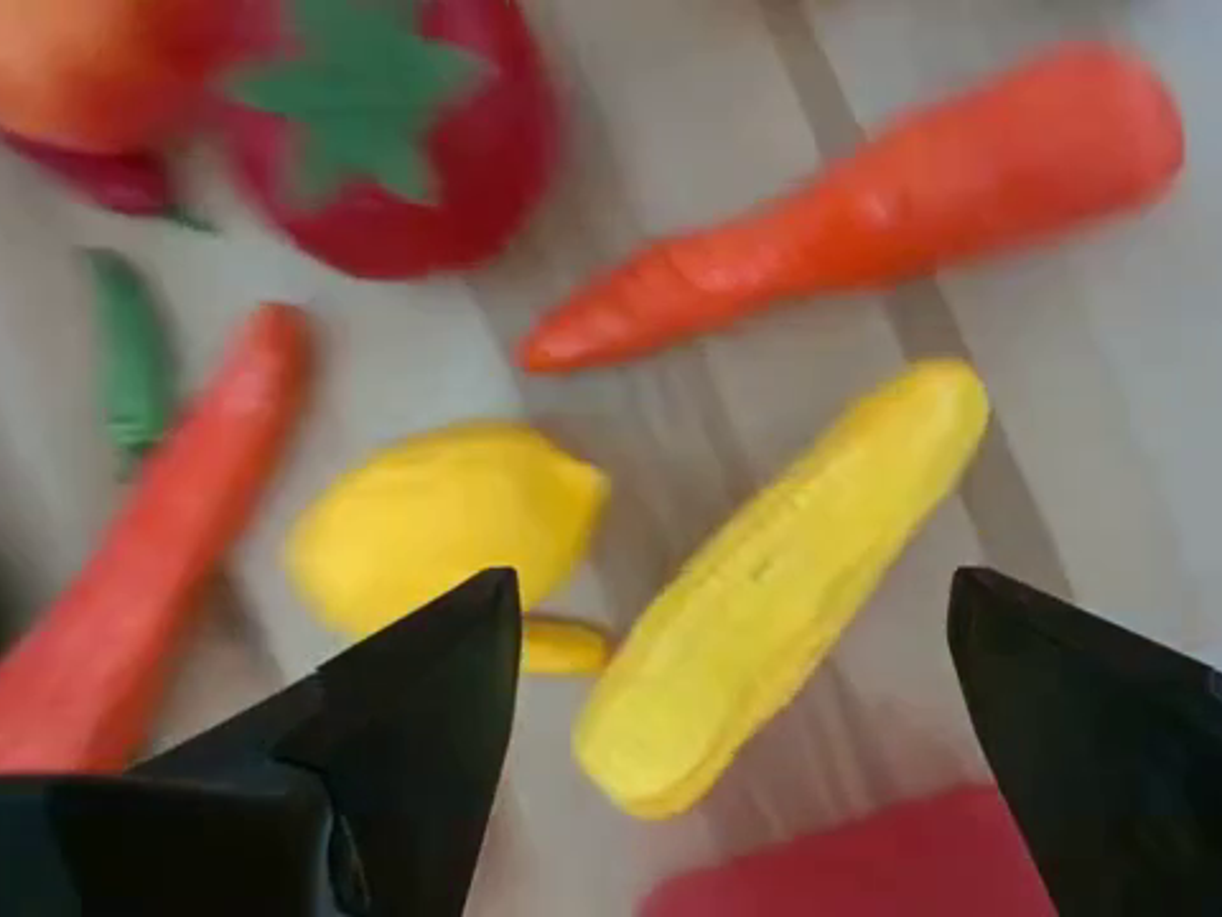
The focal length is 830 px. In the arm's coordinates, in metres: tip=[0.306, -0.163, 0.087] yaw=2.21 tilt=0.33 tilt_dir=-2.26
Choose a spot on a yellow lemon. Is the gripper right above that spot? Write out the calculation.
Yellow lemon: pixel (474, 497)
Going straight down, the gripper lands at: (733, 550)
Gap right in the image ≈ -0.052 m
Gap up in the image ≈ 0.011 m
Image right, in the arm's axes = (cos(yaw), sin(yaw)) = (cos(2.21), sin(2.21)) = (-0.597, 0.803)
Image up, in the arm's axes = (-sin(yaw), cos(yaw)) = (-0.803, -0.597)
Move = gap right × image right + gap up × image up = -0.052 × (-0.597, 0.803) + 0.011 × (-0.803, -0.597) = (0.022, -0.048) m
Target = tip + move = (0.306, -0.163) + (0.022, -0.048) = (0.328, -0.211) m
Distance to move = √(0.022² + (-0.048)²) = 0.053 m
Lined up (within 0.02 m)? 0.053 ≥ 0.02, so no
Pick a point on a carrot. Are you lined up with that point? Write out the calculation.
Carrot: pixel (1050, 149)
Going straight down, the gripper lands at: (733, 550)
Gap right in the image ≈ 0.059 m
Gap up in the image ≈ 0.077 m
Image right, in the arm's axes = (cos(yaw), sin(yaw)) = (cos(2.21), sin(2.21)) = (-0.597, 0.803)
Image up, in the arm's axes = (-sin(yaw), cos(yaw)) = (-0.803, -0.597)
Move = gap right × image right + gap up × image up = 0.059 × (-0.597, 0.803) + 0.077 × (-0.803, -0.597) = (-0.097, 0.001) m
Target = tip + move = (0.306, -0.163) + (-0.097, 0.001) = (0.209, -0.162) m
Distance to move = √((-0.097)² + 0.001²) = 0.097 m
Lined up (within 0.02 m)? 0.097 ≥ 0.02, so no
